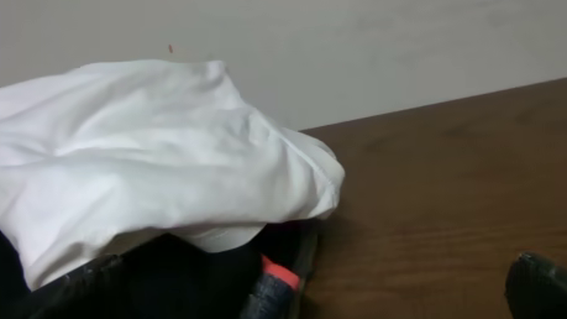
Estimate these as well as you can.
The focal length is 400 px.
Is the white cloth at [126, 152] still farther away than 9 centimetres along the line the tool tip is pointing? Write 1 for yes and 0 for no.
1
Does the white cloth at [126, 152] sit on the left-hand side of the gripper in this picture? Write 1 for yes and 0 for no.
1
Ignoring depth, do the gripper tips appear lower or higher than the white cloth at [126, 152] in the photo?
lower
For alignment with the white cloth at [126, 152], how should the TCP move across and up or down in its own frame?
left: 11.5 centimetres and down: 4.3 centimetres
